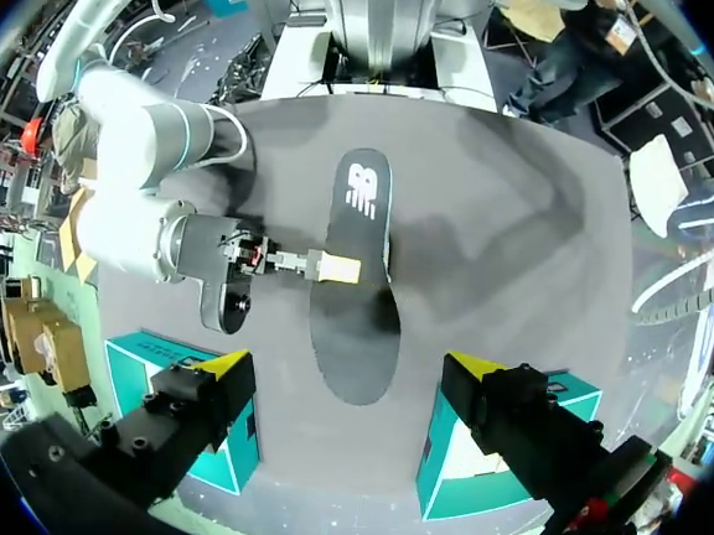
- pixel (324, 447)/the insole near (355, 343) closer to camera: The insole near (355, 343).
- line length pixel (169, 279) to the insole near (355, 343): 0.213 metres.
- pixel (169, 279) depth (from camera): 0.235 metres.
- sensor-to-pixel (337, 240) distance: 0.255 metres.
